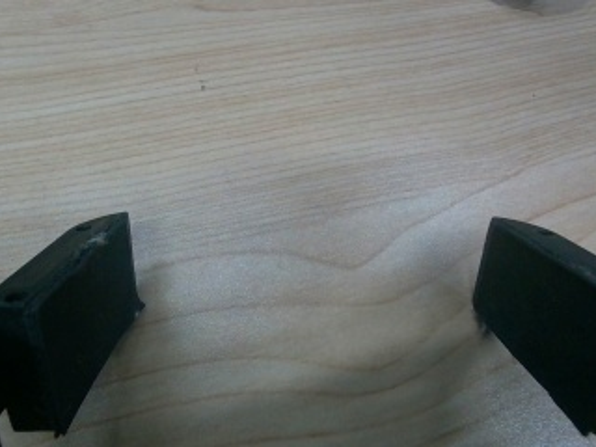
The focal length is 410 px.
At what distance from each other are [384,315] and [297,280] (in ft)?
0.078

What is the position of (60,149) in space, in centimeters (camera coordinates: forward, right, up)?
(11.7, -7.2, 2.2)

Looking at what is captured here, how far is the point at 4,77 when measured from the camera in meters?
0.127

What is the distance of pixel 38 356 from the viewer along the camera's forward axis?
5.8cm

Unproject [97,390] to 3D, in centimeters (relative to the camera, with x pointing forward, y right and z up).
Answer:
(9.1, -4.7, -3.9)

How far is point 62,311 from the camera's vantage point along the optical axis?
0.063 metres

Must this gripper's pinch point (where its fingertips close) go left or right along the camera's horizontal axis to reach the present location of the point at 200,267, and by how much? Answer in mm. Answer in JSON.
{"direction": "left", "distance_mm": 27}

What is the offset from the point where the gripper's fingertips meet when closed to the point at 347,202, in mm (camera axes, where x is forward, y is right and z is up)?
(2, 13, 14)

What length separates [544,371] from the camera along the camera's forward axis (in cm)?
7.2

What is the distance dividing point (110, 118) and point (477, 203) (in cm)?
11.3

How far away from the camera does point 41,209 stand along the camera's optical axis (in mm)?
109

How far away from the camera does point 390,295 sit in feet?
0.347

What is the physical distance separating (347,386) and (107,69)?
123 millimetres

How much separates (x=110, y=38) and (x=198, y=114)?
1.87 inches

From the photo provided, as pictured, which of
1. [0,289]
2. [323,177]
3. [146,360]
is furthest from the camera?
[323,177]

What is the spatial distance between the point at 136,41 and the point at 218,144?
0.176ft

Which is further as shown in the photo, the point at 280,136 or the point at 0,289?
the point at 280,136

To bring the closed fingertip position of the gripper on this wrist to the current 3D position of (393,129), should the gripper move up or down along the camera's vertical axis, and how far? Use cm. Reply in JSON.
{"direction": "up", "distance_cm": 3.7}

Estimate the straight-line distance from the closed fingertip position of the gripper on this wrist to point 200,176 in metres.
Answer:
0.037

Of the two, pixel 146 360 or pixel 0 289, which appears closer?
pixel 0 289

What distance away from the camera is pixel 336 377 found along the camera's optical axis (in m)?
0.096

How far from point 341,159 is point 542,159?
6.1 cm

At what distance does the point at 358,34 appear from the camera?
0.145 meters

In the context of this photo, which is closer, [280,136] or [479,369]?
[479,369]

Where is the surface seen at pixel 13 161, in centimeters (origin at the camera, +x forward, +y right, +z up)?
(11.5, -8.5, 1.9)

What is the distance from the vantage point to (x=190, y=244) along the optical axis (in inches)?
4.24

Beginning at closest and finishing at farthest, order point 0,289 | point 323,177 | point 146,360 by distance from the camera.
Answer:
point 0,289 → point 146,360 → point 323,177
